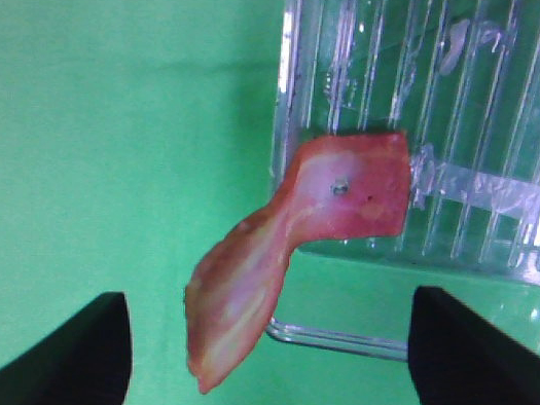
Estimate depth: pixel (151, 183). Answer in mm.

Around 213 mm.

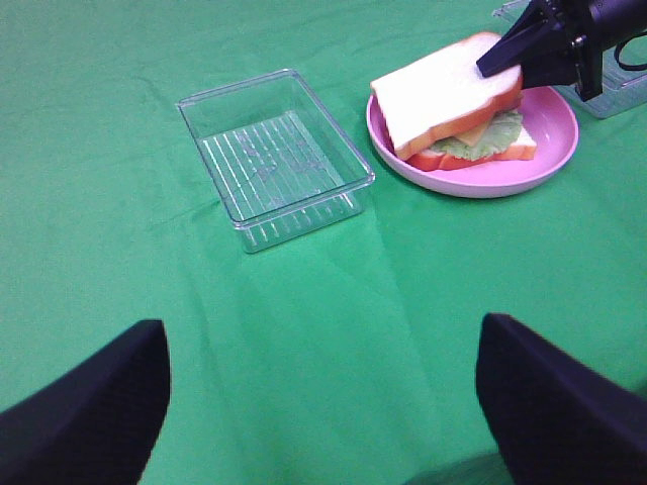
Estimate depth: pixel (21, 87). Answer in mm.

Around 615 mm.

